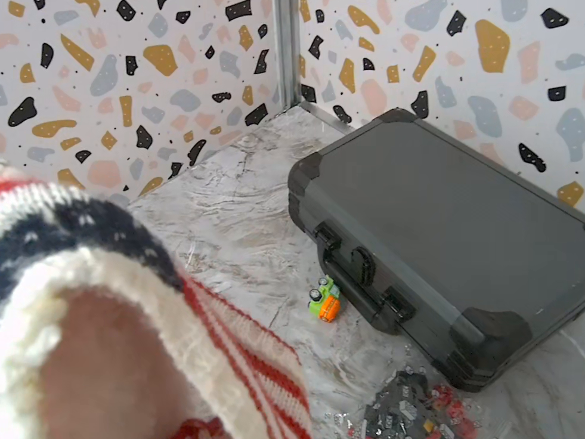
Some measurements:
Operator: Which side of the frame, left or right, holds the grey case at (466, 263)?
Robot: right
Operator: If this photo were rotated 180 degrees, which side would the grey case at (466, 263) be on, left or right?
Robot: left
